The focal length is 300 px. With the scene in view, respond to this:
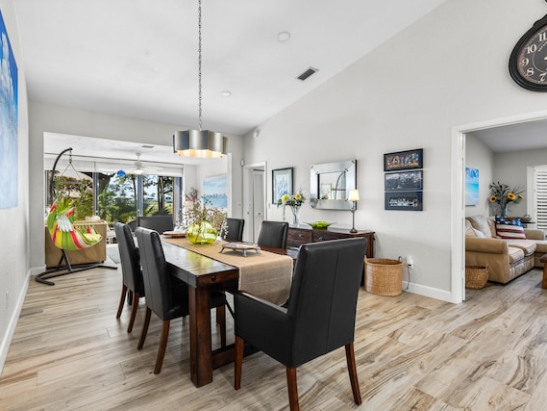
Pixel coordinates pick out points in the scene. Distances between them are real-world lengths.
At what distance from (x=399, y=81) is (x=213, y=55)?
7.95 ft

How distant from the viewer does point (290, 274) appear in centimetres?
228

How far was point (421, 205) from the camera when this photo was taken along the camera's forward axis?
3.79 meters

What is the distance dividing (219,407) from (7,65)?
2.62 m

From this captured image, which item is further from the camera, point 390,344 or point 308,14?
point 308,14

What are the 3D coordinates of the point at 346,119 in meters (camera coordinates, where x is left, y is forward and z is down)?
(-1.11, 4.64, -1.31)

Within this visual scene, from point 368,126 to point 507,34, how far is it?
1.69 m

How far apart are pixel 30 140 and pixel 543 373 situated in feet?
20.7

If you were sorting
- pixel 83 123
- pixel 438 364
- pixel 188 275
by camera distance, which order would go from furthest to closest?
pixel 83 123 > pixel 438 364 > pixel 188 275

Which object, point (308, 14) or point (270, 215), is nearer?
point (308, 14)

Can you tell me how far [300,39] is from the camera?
3739mm

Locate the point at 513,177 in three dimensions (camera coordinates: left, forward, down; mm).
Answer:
(-5068, 6535, -588)

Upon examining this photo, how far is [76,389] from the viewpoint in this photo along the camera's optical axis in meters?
1.86

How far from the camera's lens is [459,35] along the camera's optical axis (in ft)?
11.2

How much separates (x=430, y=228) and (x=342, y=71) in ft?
8.65

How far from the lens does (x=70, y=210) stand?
4459 mm

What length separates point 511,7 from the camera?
307 cm

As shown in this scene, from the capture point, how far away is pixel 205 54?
12.4 ft

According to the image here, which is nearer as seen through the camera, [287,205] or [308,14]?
[308,14]

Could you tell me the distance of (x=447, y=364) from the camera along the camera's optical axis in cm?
224

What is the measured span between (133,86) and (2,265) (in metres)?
3.12

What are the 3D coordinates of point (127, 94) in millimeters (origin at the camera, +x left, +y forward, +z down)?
(2223, 4497, -1678)

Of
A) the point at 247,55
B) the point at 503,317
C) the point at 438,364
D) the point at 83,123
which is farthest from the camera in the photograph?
the point at 83,123
